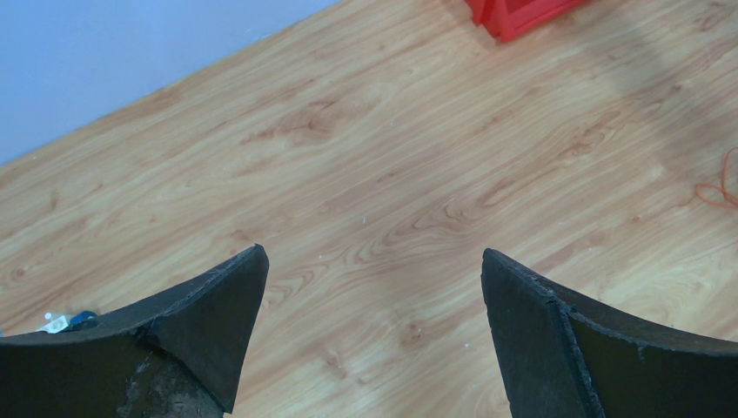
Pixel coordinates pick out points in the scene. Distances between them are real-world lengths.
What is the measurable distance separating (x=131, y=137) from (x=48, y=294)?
0.210m

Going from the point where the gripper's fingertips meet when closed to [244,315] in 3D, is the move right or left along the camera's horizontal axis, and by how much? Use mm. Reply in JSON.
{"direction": "left", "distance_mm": 42}

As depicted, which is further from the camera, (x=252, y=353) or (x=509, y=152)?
(x=509, y=152)

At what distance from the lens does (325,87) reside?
485mm

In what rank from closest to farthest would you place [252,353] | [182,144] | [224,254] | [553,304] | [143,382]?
[143,382]
[553,304]
[252,353]
[224,254]
[182,144]

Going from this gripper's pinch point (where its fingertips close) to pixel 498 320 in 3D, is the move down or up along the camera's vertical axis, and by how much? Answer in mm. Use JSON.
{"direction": "down", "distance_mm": 19}

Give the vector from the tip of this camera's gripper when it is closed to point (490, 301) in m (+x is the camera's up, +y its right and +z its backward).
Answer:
(-0.015, 0.043, 0.012)

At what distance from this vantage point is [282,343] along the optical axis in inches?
15.92

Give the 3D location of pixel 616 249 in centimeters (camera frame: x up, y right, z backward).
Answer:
(-4.1, 26.4, -41.0)

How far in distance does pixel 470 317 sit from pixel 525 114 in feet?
0.829

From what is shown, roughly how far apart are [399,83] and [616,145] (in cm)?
27.2

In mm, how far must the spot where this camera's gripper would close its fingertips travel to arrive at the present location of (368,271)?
274

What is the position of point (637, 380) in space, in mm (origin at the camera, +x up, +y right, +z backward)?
(-28, 43, -62)

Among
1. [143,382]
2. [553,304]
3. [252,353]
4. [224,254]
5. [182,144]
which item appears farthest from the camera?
[182,144]

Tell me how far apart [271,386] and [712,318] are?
1.526 feet

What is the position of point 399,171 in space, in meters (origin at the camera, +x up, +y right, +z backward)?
(0.049, 0.027, -0.449)

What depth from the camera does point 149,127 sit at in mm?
485

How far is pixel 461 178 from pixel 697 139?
28.2 cm

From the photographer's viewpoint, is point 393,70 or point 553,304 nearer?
point 553,304

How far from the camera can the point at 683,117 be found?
0.446 metres

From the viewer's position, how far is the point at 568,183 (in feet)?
1.421

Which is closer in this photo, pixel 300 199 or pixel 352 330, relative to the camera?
pixel 352 330

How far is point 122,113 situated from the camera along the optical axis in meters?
0.493

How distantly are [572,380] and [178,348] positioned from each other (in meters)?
0.087

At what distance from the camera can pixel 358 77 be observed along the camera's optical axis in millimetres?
486

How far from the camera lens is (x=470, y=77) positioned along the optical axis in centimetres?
47.7

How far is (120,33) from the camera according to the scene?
1.353ft
